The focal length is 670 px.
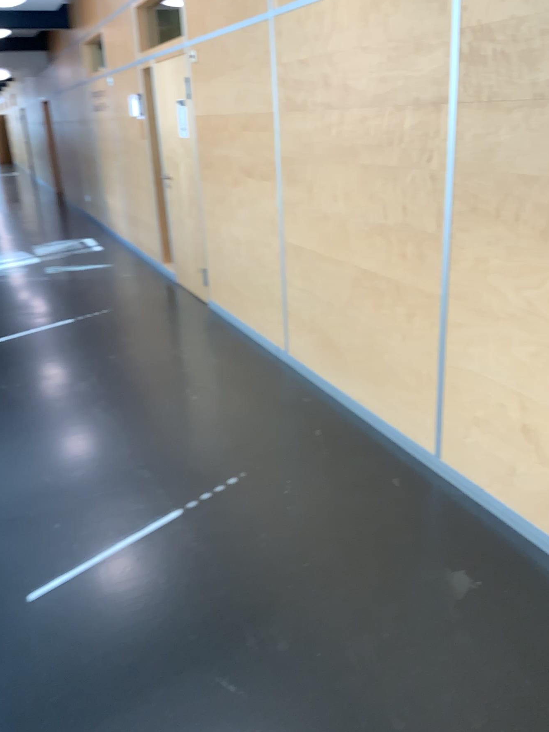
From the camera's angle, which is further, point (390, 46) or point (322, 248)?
point (322, 248)

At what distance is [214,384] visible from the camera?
4068mm

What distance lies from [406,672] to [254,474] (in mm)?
1272

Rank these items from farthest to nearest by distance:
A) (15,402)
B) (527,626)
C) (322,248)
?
1. (15,402)
2. (322,248)
3. (527,626)

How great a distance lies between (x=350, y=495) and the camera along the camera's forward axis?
285 centimetres

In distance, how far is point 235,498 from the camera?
2.87 meters

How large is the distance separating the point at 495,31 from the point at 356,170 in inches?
39.4

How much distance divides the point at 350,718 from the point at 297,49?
2.99m

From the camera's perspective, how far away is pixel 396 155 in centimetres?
276

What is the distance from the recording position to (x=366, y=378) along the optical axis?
3360 millimetres

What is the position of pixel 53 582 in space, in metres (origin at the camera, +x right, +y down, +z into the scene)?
(-0.79, 0.78, 2.39)

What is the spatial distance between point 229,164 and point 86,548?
283cm

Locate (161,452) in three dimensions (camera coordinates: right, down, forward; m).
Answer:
(-0.56, 0.43, 3.29)

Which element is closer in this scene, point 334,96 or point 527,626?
point 527,626

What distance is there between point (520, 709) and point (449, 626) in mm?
335

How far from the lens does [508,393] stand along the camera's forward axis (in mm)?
2407

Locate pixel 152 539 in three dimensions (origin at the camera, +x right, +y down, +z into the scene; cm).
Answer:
(-48, 68, 261)

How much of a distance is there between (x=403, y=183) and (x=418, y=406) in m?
0.97

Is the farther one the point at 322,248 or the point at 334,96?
the point at 322,248

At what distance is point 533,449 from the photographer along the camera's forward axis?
2.36m

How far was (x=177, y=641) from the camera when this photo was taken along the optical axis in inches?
82.8

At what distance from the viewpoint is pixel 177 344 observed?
4776mm

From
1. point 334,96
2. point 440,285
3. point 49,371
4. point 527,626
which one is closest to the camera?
point 527,626
